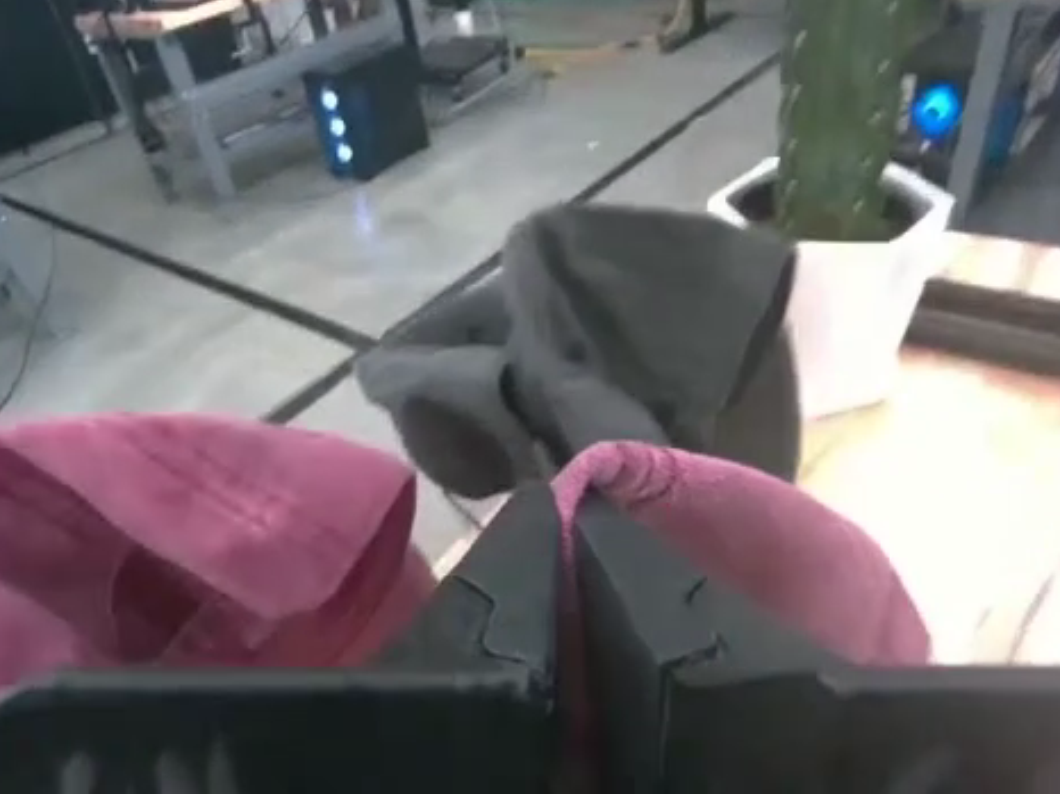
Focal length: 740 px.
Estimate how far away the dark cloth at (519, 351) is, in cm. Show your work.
True size ≈ 21.6 cm
Opposite edges: (359, 361), (786, 336)
Apparent size = sqrt((786 - 359)^2 + (361 - 336)^2) = 428 px
Depth = focal length * true size / apparent size = 740 * 21.6 / 428 = 37.3 cm
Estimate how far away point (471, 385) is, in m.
0.307
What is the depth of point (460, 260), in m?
2.637
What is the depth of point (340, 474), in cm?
25.6
